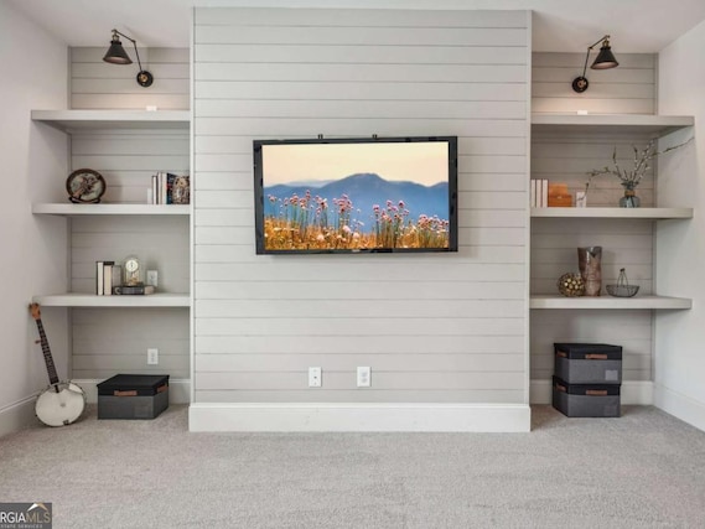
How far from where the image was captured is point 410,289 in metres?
3.34

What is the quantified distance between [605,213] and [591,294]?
60 centimetres

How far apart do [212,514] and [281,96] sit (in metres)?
2.40

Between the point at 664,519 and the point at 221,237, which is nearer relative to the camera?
the point at 664,519

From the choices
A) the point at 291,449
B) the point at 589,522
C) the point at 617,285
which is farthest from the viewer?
the point at 617,285

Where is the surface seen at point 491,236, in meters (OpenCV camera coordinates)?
(0.89, -0.18, 3.32)

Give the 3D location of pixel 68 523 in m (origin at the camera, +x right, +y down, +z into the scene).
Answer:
(-1.19, 1.09, 2.23)

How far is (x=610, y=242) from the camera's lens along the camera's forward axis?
3932 mm

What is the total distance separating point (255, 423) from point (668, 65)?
3854 millimetres

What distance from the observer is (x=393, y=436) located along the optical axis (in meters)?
3.22

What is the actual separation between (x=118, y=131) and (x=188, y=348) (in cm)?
170

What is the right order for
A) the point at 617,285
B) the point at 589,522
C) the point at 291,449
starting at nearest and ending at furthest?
the point at 589,522 < the point at 291,449 < the point at 617,285

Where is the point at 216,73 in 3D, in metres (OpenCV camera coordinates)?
(-0.86, -1.21, 3.32)

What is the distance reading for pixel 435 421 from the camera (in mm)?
3309

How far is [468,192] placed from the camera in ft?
10.9

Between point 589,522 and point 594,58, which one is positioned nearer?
point 589,522

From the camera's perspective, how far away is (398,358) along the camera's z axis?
3.34 meters

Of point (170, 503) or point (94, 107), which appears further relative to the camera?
point (94, 107)

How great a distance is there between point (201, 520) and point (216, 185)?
196 cm

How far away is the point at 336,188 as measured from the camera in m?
3.26

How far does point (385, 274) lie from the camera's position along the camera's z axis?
3.35 meters

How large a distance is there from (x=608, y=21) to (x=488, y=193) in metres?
1.39

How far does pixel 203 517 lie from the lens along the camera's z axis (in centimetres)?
228
